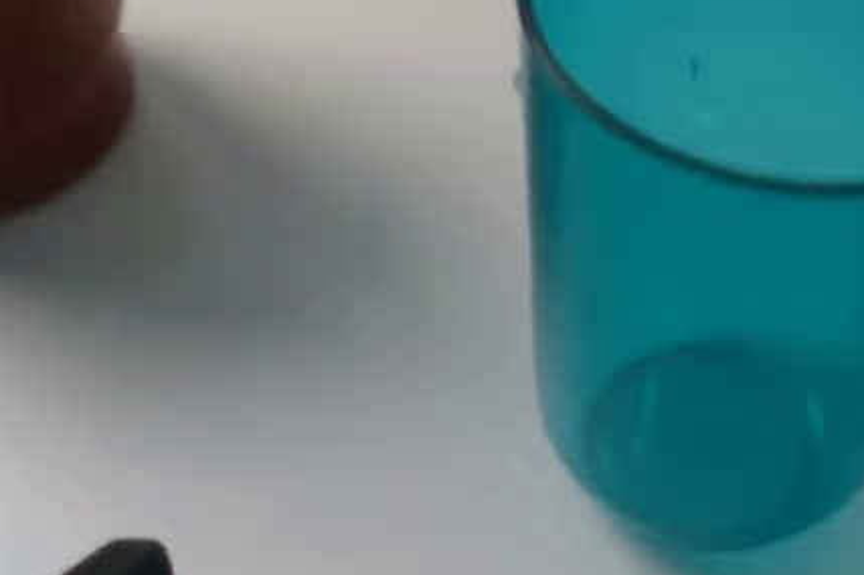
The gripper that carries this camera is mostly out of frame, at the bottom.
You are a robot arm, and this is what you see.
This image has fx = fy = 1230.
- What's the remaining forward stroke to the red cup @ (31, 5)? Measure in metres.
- 0.167 m more.
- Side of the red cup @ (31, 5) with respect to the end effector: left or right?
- Going by the photo, left.
